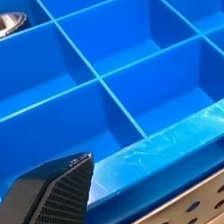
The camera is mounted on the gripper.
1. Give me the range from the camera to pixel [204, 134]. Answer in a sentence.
Pixel [204, 134] is at a depth of 13.5 cm.
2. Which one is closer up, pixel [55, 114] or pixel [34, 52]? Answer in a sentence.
Of pixel [55, 114] and pixel [34, 52], the one in front from the camera's view is pixel [55, 114].
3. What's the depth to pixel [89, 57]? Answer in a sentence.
The distance from the camera to pixel [89, 57] is 23.8 cm.
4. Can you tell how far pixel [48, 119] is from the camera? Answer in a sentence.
The scene depth at pixel [48, 119] is 17.9 cm.
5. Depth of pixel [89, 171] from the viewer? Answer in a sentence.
From where the picture was taken, pixel [89, 171] is about 10.3 cm away.
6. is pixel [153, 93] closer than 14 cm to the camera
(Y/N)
N.
